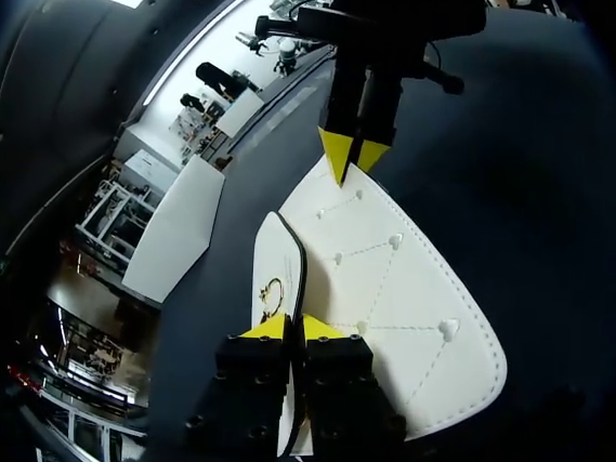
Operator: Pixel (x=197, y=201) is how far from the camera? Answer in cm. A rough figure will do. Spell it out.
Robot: fifty-five centimetres
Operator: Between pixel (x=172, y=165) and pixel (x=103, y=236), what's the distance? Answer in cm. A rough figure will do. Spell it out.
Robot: two hundred fifty-eight centimetres
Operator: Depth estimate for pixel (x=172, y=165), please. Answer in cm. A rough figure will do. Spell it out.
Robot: four hundred twenty-one centimetres
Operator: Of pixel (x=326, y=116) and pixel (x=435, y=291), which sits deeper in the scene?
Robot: pixel (x=326, y=116)
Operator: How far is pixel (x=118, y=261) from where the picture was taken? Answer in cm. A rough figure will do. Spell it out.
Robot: two hundred eight centimetres
